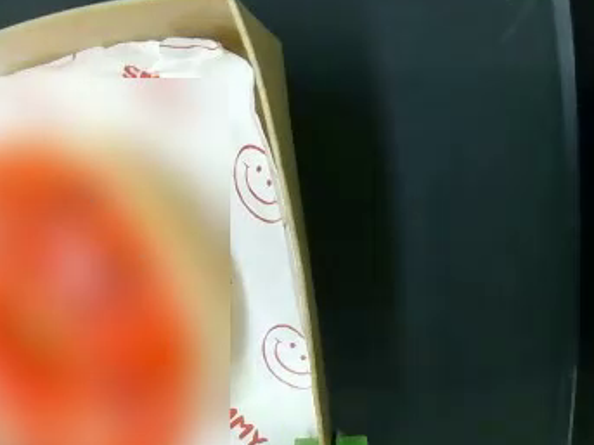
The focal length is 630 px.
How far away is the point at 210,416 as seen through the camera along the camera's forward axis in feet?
0.449

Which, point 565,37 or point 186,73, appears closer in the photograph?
point 186,73

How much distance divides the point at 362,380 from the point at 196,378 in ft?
0.237

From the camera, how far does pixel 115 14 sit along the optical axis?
0.409ft

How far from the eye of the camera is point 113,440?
5.50 inches

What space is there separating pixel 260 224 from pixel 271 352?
0.030m

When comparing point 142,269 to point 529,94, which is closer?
point 142,269

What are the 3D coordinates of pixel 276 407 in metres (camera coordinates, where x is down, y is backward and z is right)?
(0.044, -0.144, -0.005)

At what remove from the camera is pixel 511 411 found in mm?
180

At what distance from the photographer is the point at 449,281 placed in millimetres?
178

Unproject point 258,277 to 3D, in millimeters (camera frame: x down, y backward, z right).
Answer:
(12, -136, -8)

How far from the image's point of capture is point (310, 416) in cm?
14.4

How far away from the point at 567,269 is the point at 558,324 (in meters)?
0.017

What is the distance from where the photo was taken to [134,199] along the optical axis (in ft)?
0.437

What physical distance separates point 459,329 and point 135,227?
0.100m

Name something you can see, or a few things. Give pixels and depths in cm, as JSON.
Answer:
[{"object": "donut", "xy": [49, 319], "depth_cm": 13.9}]

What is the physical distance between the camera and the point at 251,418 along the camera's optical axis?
14.5 cm

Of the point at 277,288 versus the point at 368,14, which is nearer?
the point at 277,288
